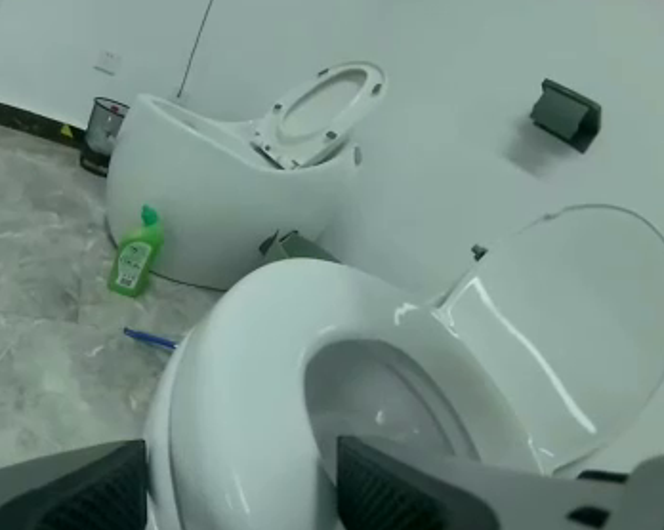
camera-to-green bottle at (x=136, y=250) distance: 527 mm
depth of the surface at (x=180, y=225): 616 mm
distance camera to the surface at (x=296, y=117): 897 mm
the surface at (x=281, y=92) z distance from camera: 1350 mm
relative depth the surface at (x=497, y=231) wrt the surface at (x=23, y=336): 522 mm
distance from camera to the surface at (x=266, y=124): 912 mm
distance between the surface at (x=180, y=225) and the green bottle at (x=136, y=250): 125 mm
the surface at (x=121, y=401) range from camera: 381 mm
